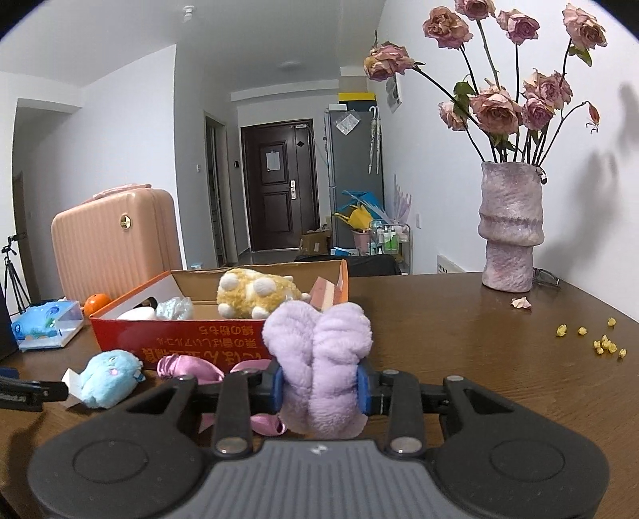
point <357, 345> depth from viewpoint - 0.12 m
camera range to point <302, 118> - 4.19 m
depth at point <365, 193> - 2.72 m
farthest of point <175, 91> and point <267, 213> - point <267, 213>
